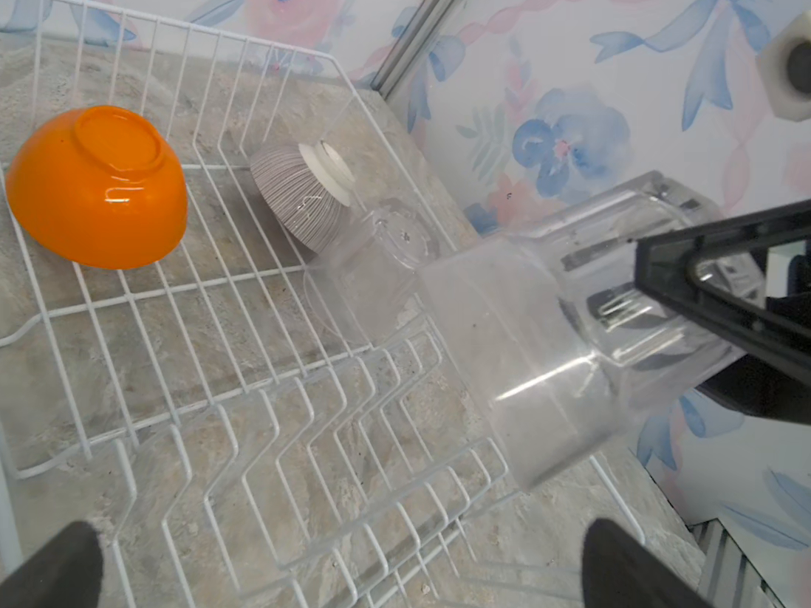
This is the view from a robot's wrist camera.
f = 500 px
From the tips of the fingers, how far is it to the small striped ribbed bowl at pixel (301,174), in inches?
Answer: 13.6
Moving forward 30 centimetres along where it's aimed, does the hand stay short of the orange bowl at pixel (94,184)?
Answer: nope
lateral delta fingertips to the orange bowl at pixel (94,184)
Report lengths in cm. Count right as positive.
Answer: -14.8
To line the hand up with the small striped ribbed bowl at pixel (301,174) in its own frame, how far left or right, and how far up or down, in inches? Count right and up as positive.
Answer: -1.1, -1.5
